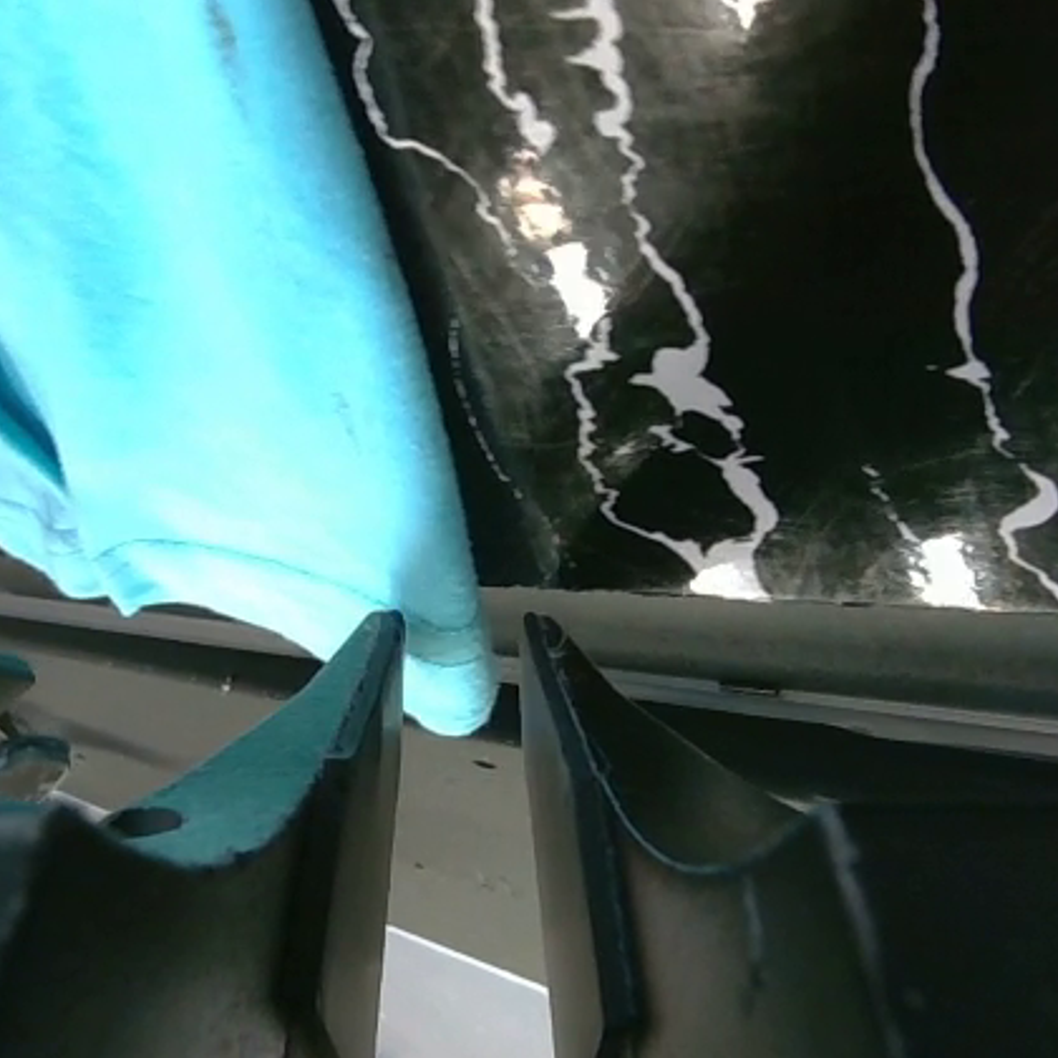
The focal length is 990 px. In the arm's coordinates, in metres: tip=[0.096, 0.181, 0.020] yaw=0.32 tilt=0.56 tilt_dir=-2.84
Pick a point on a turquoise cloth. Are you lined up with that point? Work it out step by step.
Turquoise cloth: pixel (16, 207)
Where the gripper would land: (461, 635)
Gap right in the image ≈ -0.074 m
Gap up in the image ≈ 0.049 m
Image right, in the arm's axes = (cos(yaw), sin(yaw)) = (cos(0.32), sin(0.32)) = (0.949, 0.315)
Image up, in the arm's axes = (-sin(yaw), cos(yaw)) = (-0.315, 0.949)
Move = gap right * image right + gap up * image up = -0.074 * (0.949, 0.315) + 0.049 * (-0.315, 0.949) = (-0.086, 0.023) m
Target = tip + move = (0.096, 0.181) + (-0.086, 0.023) = (0.010, 0.204) m
Distance to move = sqrt((-0.086)^2 + 0.023^2) = 0.089 m
Lined up (within 0.02 m)? 0.089 >= 0.02, so no
